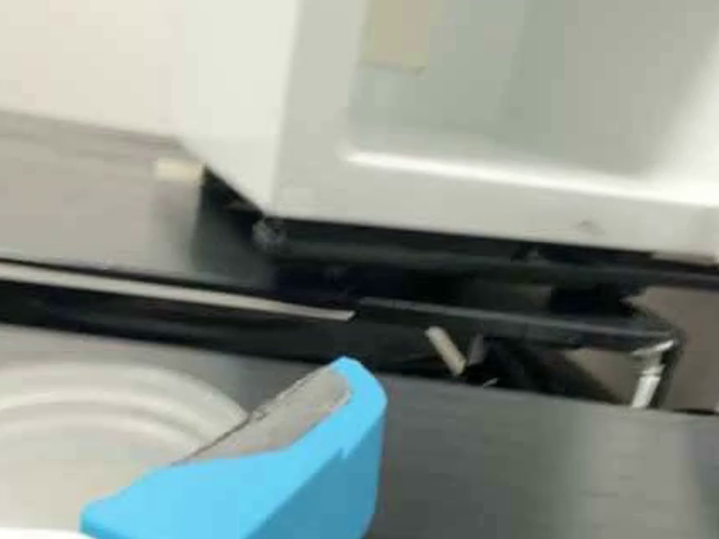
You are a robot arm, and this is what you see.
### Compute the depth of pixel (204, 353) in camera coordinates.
30.8 centimeters

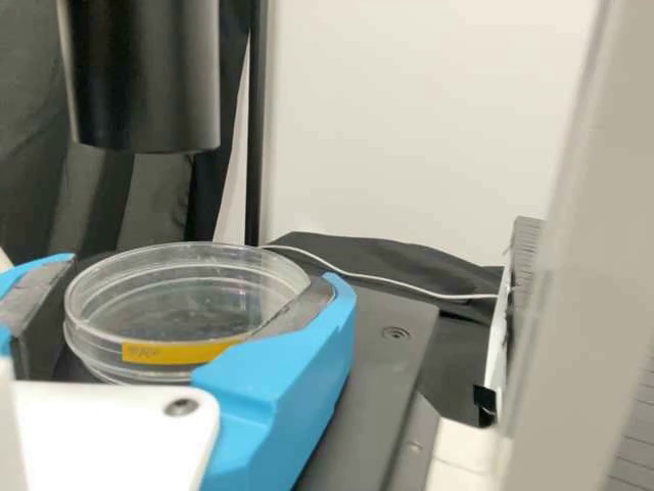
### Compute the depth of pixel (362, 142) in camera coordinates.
68.0 centimeters

